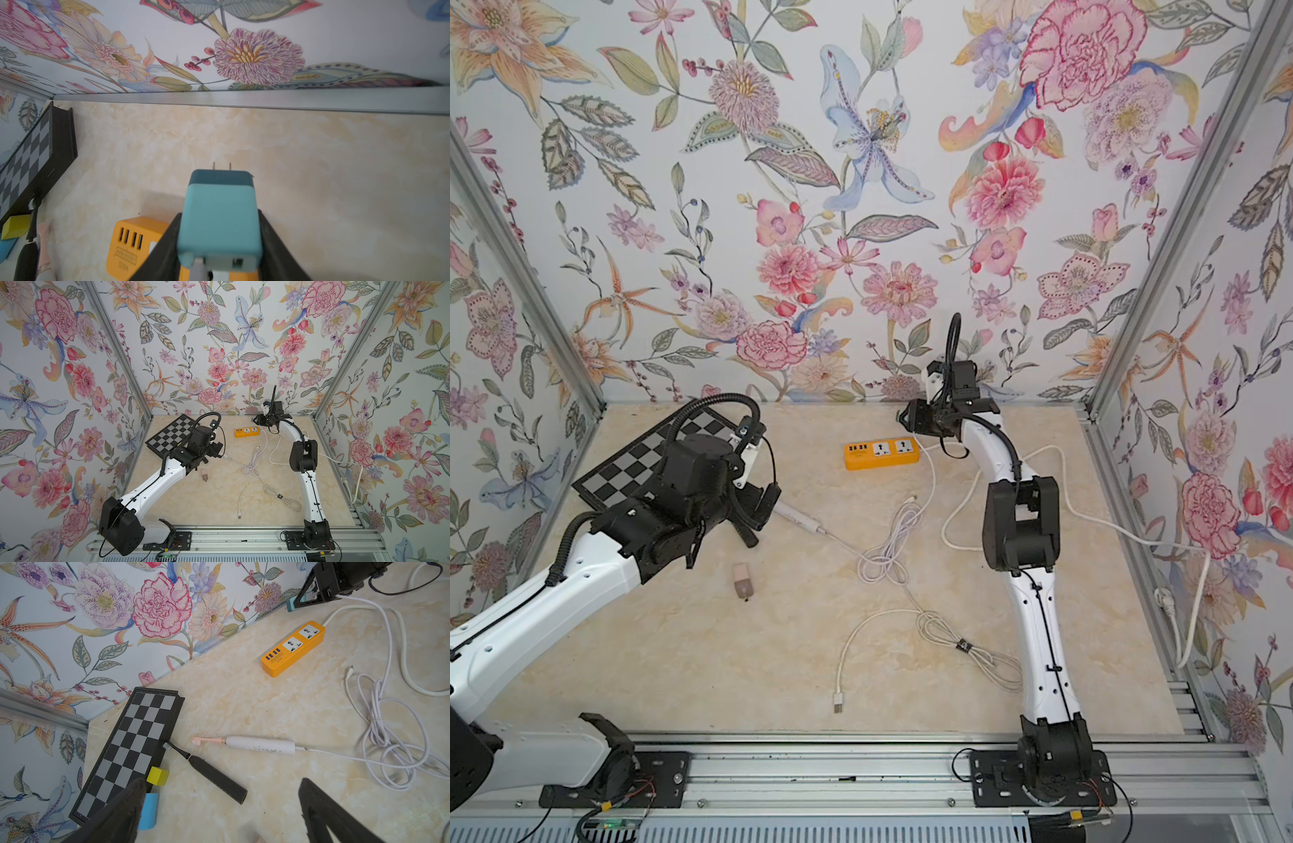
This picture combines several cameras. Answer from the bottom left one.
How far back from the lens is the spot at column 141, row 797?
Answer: 0.09 metres
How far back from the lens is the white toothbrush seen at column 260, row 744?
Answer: 0.31 metres
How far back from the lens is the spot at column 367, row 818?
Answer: 0.23 metres
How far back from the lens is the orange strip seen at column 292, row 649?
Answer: 0.37 metres
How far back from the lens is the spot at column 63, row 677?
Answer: 0.42 metres
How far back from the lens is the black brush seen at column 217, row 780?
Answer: 0.30 metres
